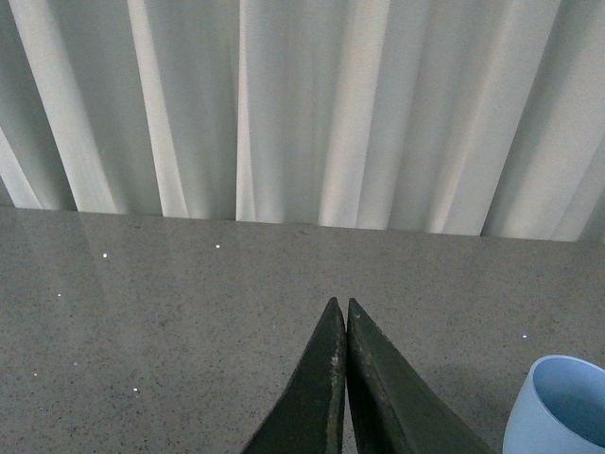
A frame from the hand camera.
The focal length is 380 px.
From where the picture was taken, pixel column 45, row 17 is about five hundred five millimetres away.
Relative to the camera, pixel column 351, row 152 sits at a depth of five hundred eighty-six millimetres.
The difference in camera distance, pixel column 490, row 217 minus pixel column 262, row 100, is one hundred nineteen millimetres.
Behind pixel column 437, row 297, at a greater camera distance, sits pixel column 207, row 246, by ninety-two millimetres.
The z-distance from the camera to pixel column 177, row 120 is five hundred seventy-four millimetres.
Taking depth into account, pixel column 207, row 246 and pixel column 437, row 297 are three hundred sixty millimetres apart.
